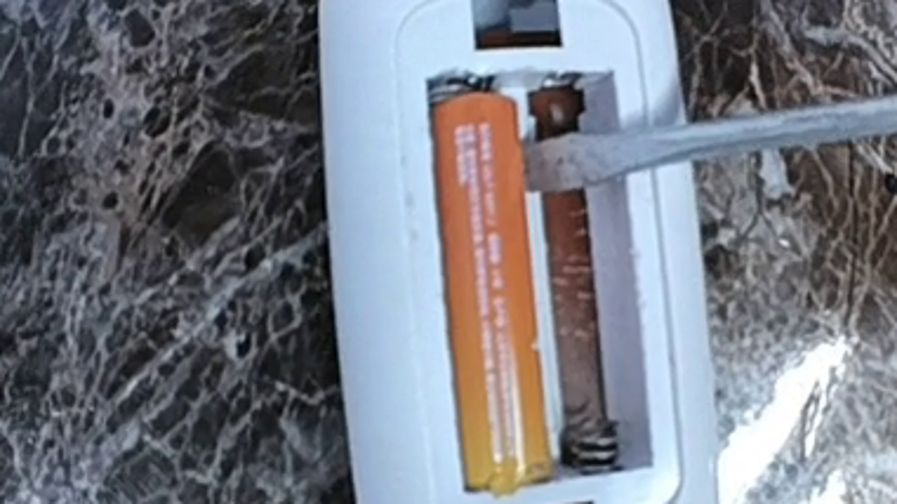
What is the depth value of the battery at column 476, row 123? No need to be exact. 9 cm.
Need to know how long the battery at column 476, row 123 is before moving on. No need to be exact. 4 cm.
